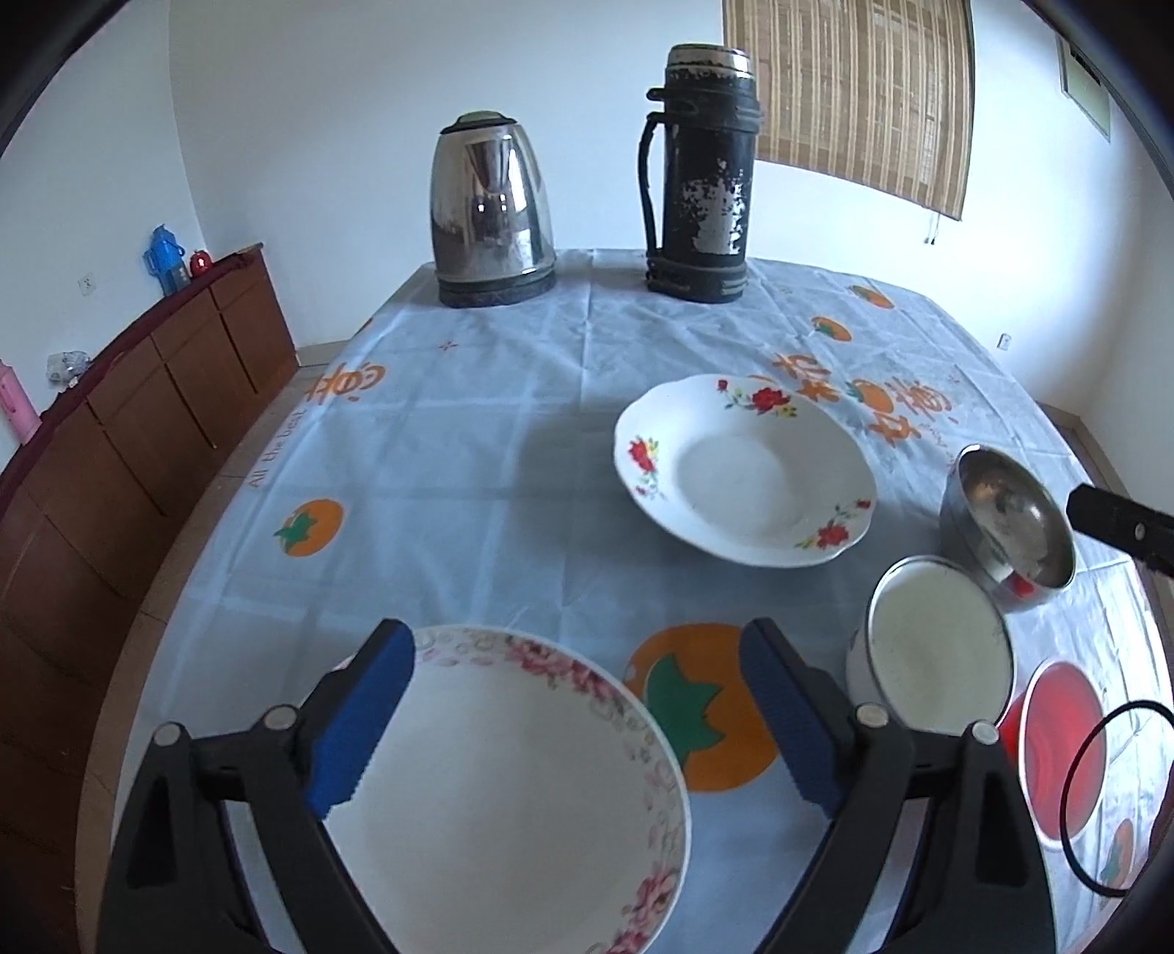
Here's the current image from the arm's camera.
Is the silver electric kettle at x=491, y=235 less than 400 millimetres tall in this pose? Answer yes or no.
yes
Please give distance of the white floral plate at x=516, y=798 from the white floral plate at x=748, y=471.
From the white floral plate at x=516, y=798 to the white floral plate at x=748, y=471 it is 250 millimetres.
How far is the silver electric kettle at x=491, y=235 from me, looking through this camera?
The distance between the lens and the silver electric kettle at x=491, y=235 is 459 millimetres.
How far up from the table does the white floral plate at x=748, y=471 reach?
In this pose, the height of the white floral plate at x=748, y=471 is 27 millimetres.
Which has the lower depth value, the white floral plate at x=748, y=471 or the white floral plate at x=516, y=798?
The nearer to the camera, of the white floral plate at x=748, y=471 and the white floral plate at x=516, y=798, is the white floral plate at x=516, y=798.
